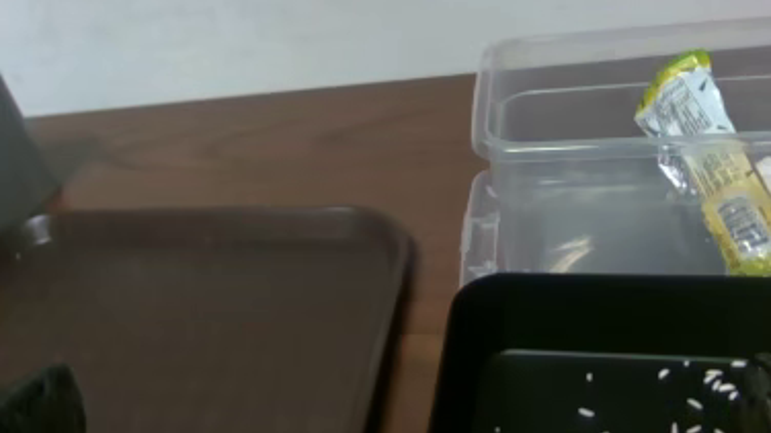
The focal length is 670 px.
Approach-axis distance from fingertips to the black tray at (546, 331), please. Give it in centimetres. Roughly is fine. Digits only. 18
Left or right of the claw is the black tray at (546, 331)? right
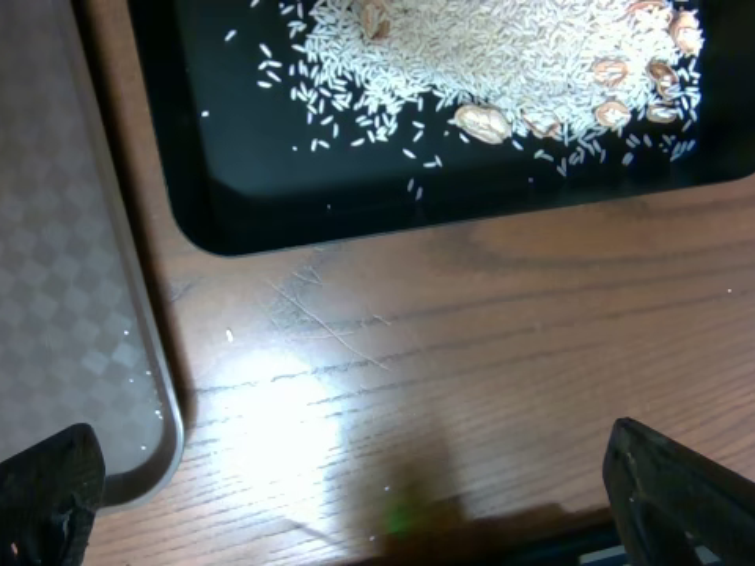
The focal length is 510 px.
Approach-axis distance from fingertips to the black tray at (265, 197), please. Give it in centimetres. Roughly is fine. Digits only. 18
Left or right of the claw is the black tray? left
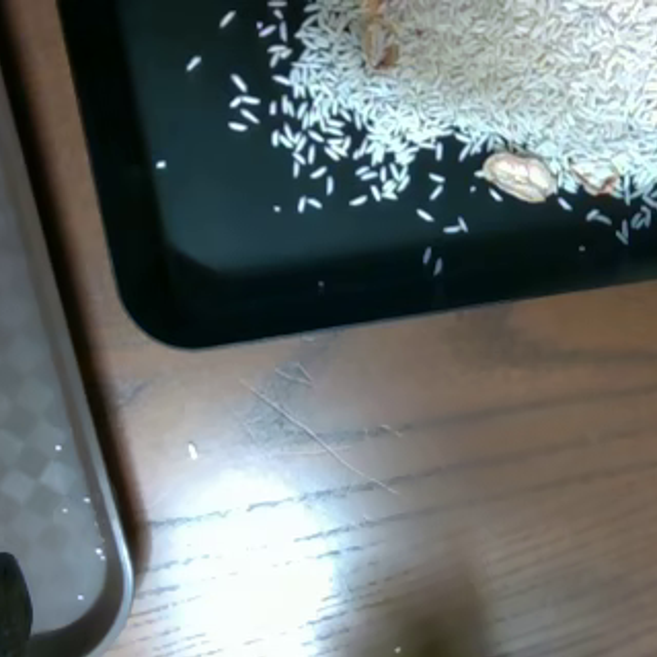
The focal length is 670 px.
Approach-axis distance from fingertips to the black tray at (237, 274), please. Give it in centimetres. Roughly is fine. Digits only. 18
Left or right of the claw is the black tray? left
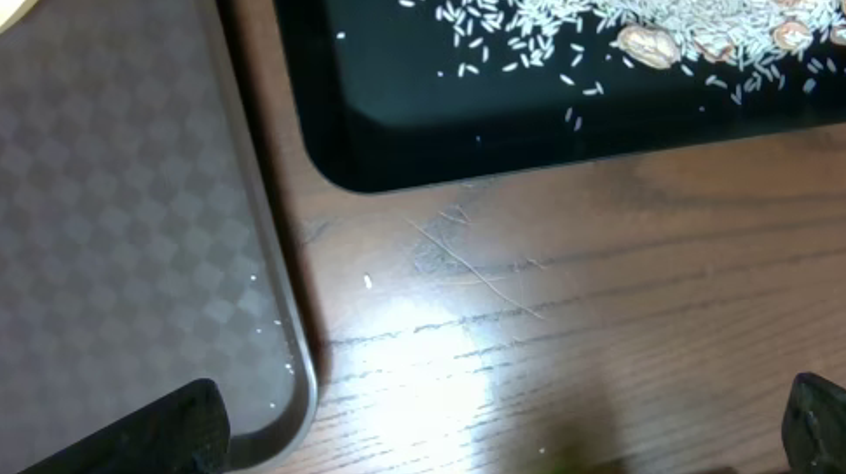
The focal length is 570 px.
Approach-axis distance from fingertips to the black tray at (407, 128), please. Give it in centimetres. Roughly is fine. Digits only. 18
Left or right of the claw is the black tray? left
